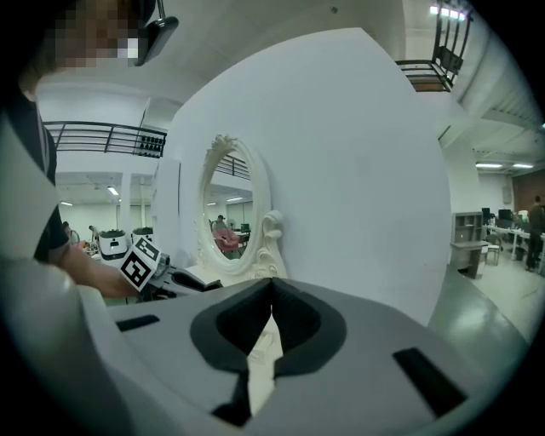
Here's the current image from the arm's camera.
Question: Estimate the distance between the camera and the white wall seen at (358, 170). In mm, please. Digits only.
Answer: 310

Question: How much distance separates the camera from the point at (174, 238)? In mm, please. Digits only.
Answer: 1197

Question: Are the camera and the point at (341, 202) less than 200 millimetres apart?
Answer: No

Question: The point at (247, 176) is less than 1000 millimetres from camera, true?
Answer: Yes

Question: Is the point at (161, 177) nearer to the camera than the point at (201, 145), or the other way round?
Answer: point at (201, 145)

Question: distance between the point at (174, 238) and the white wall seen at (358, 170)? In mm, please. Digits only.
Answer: 1627

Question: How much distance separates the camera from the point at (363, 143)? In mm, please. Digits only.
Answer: 293

